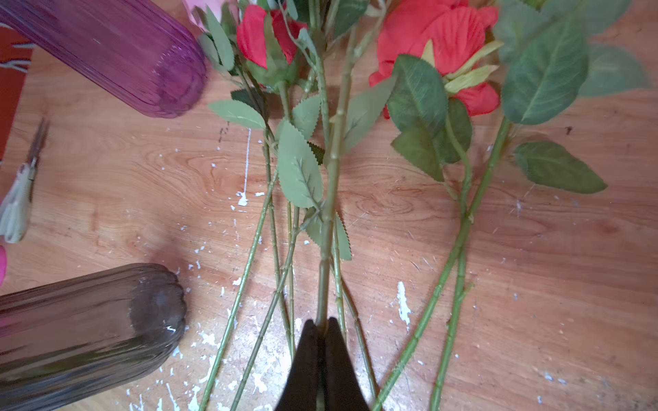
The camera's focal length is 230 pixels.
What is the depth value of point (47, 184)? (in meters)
approximately 0.371m
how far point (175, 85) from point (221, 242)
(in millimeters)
approximately 168mm
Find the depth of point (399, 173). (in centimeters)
approximately 19.1cm
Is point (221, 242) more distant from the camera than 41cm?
no
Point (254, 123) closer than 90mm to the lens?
no
